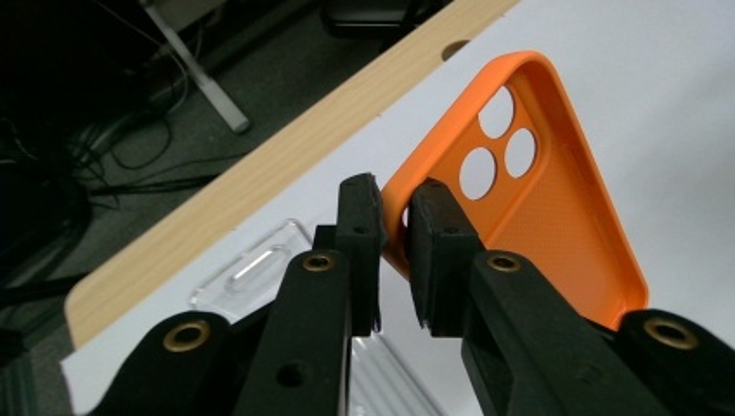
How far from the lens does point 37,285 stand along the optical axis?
1.197 m

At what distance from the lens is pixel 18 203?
115.1cm

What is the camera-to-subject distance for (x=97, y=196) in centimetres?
140.5

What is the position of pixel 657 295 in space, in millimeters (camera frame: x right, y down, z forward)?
(211, 63, 270)

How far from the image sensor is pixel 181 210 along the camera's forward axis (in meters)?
0.441

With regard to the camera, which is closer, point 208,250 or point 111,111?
point 208,250

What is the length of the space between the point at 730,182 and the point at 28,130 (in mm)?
1982

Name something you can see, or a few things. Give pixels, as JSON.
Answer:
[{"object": "orange phone case", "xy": [555, 200]}, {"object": "clear tray", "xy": [252, 267]}]

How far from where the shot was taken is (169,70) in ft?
5.573

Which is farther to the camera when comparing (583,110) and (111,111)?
(111,111)

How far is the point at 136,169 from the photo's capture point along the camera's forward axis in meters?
1.440

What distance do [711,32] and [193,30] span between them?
1702mm

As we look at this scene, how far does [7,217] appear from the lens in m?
1.133

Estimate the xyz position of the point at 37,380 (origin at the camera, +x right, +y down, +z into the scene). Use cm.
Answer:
(-100.8, 52.6, 114.4)

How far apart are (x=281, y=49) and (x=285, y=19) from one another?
210 mm

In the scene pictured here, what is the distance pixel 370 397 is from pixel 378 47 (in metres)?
1.424

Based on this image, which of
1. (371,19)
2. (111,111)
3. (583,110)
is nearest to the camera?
(583,110)

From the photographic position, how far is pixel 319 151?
1.439 feet
